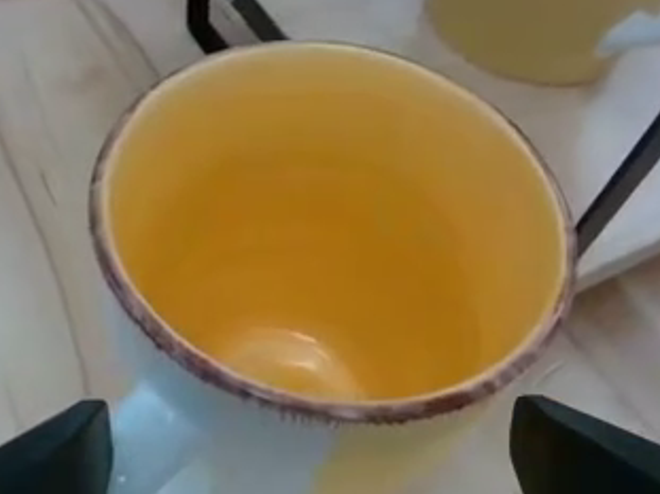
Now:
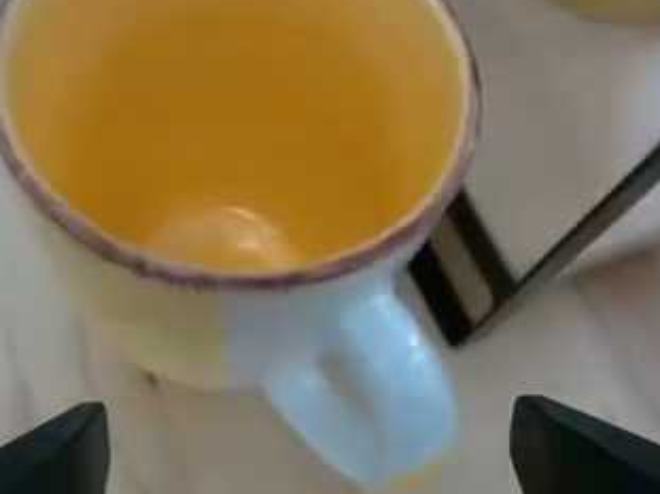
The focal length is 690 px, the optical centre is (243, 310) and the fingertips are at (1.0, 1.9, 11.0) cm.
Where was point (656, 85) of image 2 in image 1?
[596, 137]
